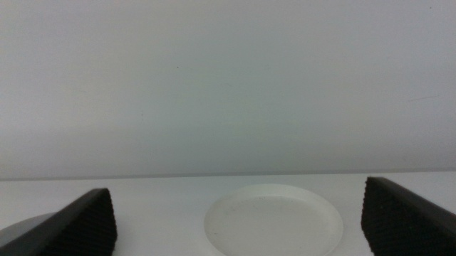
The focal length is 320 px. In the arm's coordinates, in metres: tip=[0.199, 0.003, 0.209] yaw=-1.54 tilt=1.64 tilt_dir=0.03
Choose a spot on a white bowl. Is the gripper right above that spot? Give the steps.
White bowl: at (274, 220)
Where the gripper would land: below the picture
Error right in the picture ≈ 0.053 m
Error up in the picture ≈ 0.318 m
Picture right, in the arm's axes = (cos(yaw), sin(yaw)) = (cos(-1.54), sin(-1.54)) = (0.031, -1.000)
Picture up, in the arm's axes = (-sin(yaw), cos(yaw)) = (1.000, 0.031)
Move = error right × picture right + error up × picture up = 0.053 × (0.031, -1.000) + 0.318 × (1.000, 0.031) = (0.320, -0.043) m
Goal = tip + move = (0.199, 0.003) + (0.320, -0.043) = (0.519, -0.040) m
Length of the move = √(0.320² + (-0.043)²) = 0.323 m
Lined up (within 0.02 m)? 0.323 ≥ 0.02, so no
